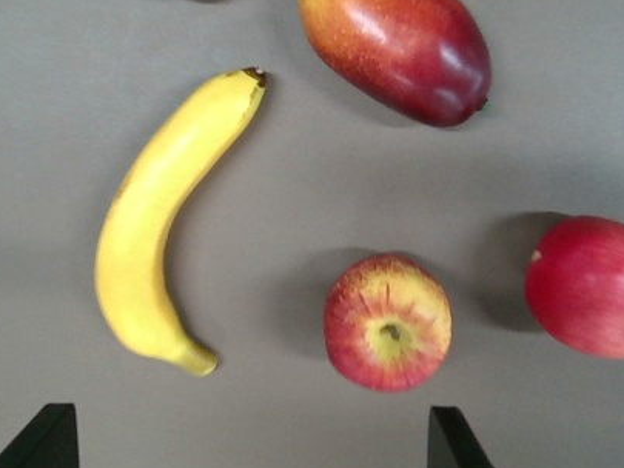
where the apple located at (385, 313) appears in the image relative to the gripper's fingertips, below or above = above
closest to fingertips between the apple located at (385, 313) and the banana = the apple
